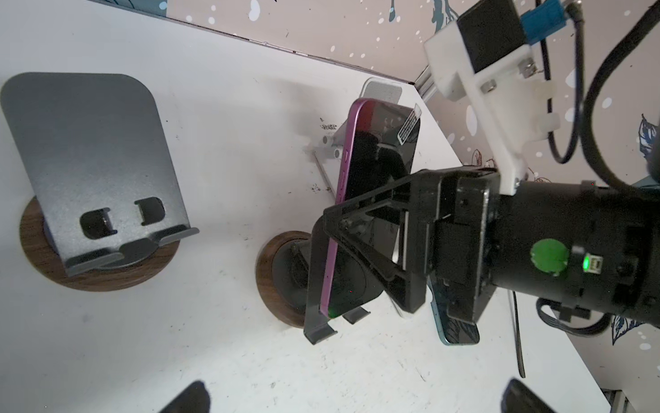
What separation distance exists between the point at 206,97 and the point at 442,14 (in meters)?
0.52

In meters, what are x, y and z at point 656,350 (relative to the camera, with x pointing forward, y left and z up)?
(0.471, -0.565, -0.232)

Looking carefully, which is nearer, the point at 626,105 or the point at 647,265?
the point at 647,265

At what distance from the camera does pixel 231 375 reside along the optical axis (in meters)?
0.23

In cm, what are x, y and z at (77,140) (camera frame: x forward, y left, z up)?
(18.2, 13.9, 3.4)

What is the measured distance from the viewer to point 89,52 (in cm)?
31.8

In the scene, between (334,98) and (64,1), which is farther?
(334,98)

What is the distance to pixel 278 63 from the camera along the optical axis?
47.3cm

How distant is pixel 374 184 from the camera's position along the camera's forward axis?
8.22 inches

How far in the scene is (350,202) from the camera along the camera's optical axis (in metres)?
0.18

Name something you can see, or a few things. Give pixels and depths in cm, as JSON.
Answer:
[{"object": "purple-edged phone", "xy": [372, 157], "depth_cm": 19.9}]

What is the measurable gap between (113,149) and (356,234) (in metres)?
0.16

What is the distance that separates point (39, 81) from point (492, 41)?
0.759 ft

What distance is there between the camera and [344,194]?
7.54 inches

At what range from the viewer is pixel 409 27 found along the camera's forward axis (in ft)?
2.03

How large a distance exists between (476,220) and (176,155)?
0.924ft

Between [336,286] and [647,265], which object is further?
[336,286]

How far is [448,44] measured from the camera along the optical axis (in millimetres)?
158
